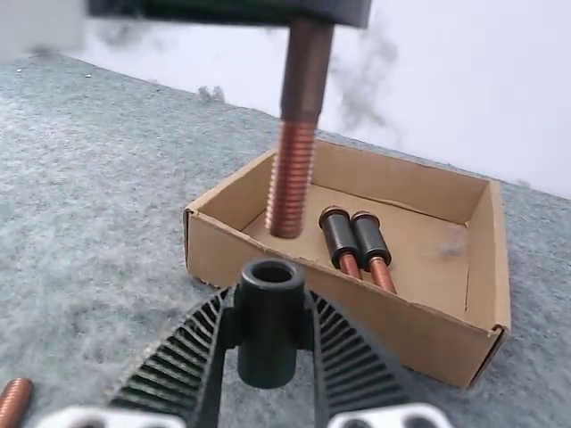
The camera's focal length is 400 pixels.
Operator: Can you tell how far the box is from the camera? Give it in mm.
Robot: 239
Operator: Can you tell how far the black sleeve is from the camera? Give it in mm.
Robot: 113
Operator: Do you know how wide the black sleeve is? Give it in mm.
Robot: 21
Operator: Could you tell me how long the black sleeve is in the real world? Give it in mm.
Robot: 39
